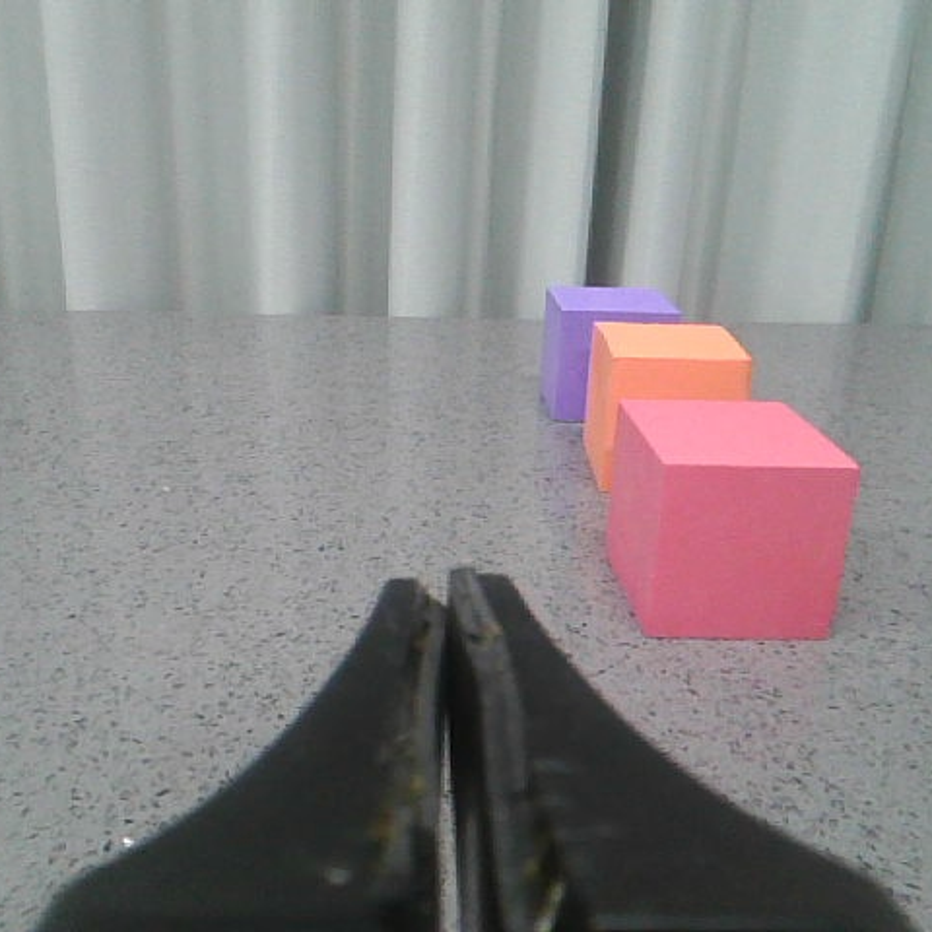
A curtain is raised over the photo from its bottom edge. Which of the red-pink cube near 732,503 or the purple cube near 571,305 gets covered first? the red-pink cube
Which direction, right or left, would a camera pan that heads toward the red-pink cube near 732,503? right
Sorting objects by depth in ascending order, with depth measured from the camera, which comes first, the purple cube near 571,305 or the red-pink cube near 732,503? the red-pink cube
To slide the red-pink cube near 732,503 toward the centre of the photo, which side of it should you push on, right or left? right
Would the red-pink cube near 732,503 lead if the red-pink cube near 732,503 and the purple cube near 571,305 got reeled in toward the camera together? yes
